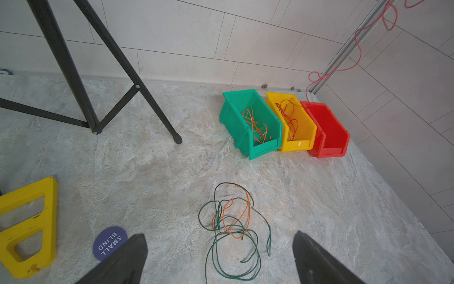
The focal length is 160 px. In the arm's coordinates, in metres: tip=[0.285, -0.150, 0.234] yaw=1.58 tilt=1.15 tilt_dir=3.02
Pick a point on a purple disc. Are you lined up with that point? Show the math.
Purple disc: pixel (112, 237)
Where the gripper would land, going straight down: (183, 266)
Offset right in the picture ≈ -0.119 m
Offset up in the picture ≈ 0.035 m
Picture right, in the arm's axes = (cos(yaw), sin(yaw)) = (cos(1.58), sin(1.58)) = (-0.009, 1.000)
Picture up, in the arm's axes = (-sin(yaw), cos(yaw)) = (-1.000, -0.009)
Move = offset right × picture right + offset up × picture up = -0.119 × (-0.009, 1.000) + 0.035 × (-1.000, -0.009) = (-0.034, -0.119) m
Target = tip + move = (0.285, -0.150) + (-0.034, -0.119) = (0.251, -0.269) m
Distance to move = √((-0.034)² + (-0.119)²) = 0.124 m
Lined up (within 0.02 m)? 0.124 ≥ 0.02, so no
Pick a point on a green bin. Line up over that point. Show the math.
Green bin: pixel (240, 99)
Where the gripper would land, going straight down: (183, 266)
Offset right in the picture ≈ 0.107 m
Offset up in the picture ≈ 0.378 m
Picture right, in the arm's axes = (cos(yaw), sin(yaw)) = (cos(1.58), sin(1.58)) = (-0.009, 1.000)
Picture up, in the arm's axes = (-sin(yaw), cos(yaw)) = (-1.000, -0.009)
Move = offset right × picture right + offset up × picture up = 0.107 × (-0.009, 1.000) + 0.378 × (-1.000, -0.009) = (-0.379, 0.104) m
Target = tip + move = (0.285, -0.150) + (-0.379, 0.104) = (-0.094, -0.046) m
Distance to move = √((-0.379)² + 0.104²) = 0.393 m
Lined up before the move (within 0.02 m)? 0.393 ≥ 0.02, so no
